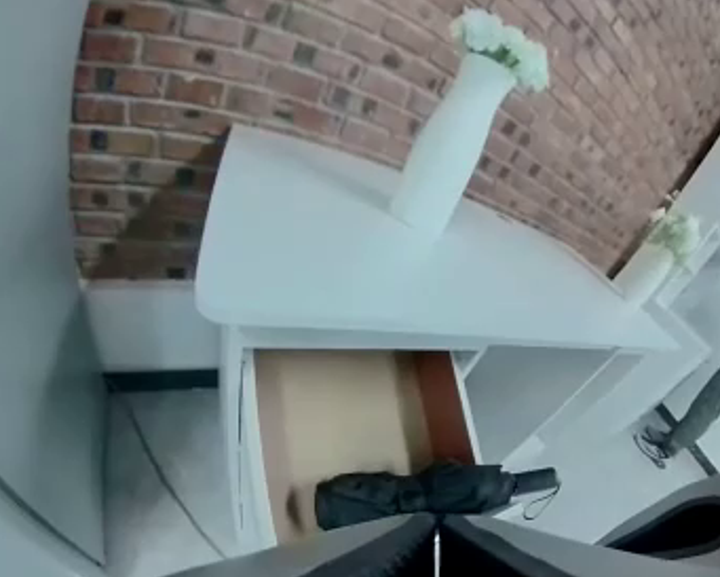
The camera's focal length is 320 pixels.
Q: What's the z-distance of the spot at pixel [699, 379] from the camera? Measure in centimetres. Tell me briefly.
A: Looks like 157.7 cm.
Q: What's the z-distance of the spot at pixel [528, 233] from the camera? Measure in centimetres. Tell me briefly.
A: Looks like 92.2 cm.
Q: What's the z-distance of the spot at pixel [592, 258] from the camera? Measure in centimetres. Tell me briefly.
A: Looks like 137.0 cm.
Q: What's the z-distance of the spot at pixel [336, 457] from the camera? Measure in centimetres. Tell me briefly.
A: Looks like 40.2 cm.
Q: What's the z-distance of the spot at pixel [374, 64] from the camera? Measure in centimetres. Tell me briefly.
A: Looks like 66.5 cm.
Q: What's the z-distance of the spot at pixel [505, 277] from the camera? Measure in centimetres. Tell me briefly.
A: Looks like 44.6 cm.
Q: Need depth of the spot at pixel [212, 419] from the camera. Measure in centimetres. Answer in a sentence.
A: I'd estimate 88.5 cm.
